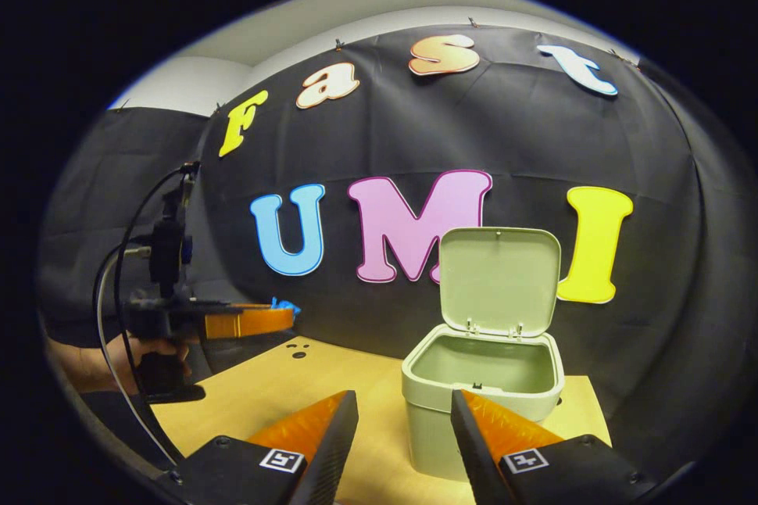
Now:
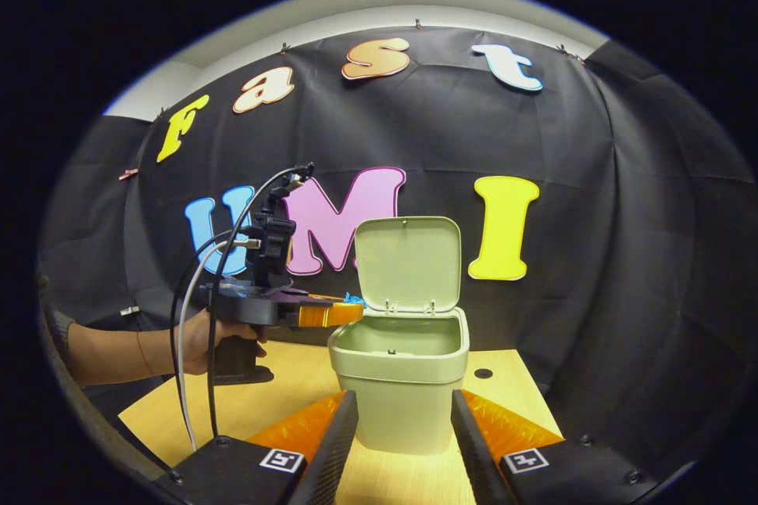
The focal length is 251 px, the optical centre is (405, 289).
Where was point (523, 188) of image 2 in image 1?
[617, 201]
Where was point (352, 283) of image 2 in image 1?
[433, 297]
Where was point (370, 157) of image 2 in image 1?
[452, 158]
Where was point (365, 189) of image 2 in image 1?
[447, 193]
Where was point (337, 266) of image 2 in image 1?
[413, 276]
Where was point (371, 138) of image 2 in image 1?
[451, 138]
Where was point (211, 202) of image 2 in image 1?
[278, 199]
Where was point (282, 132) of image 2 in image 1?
[352, 129]
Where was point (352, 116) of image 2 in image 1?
[427, 114]
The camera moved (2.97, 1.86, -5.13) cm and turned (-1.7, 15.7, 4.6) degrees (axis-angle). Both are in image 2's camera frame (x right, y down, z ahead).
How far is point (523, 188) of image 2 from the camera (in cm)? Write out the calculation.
Same point in image 1: (617, 201)
Lens distortion: too large to triangulate
Depth ≈ 49.2 cm
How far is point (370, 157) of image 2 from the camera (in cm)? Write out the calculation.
Same point in image 1: (452, 158)
Lens distortion: too large to triangulate
Depth ≈ 50.3 cm
